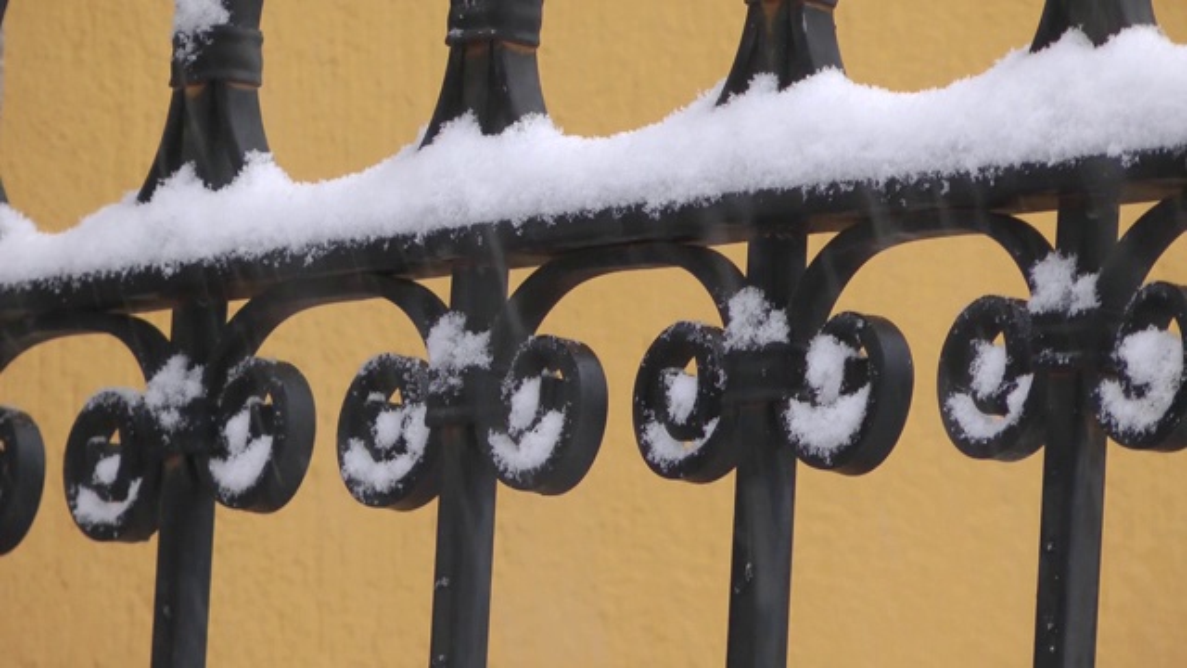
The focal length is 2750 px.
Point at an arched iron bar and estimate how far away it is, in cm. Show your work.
Position in the image: (891, 236)
Edge pixels: (792, 295), (1026, 223)
Size in pixels = sqrt((1026 - 792)^2 + (295 - 223)^2) = 245 px
Real size ≈ 9.7 cm
Depth = focal length * real size / size in pixels = 2750 * 9.7 / 245 = 108.9 cm
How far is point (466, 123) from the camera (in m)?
1.238
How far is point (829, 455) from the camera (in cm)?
107.9
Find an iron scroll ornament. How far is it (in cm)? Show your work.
Position in the image: (570, 366)
Edge pixels: (496, 470), (661, 244)
Size in pixels = sqrt((661 - 496)^2 + (470 - 244)^2) = 280 px
Real size ≈ 11.9 cm
Depth = focal length * real size / size in pixels = 2750 * 11.9 / 280 = 116.9 cm
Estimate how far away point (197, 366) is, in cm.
131.6
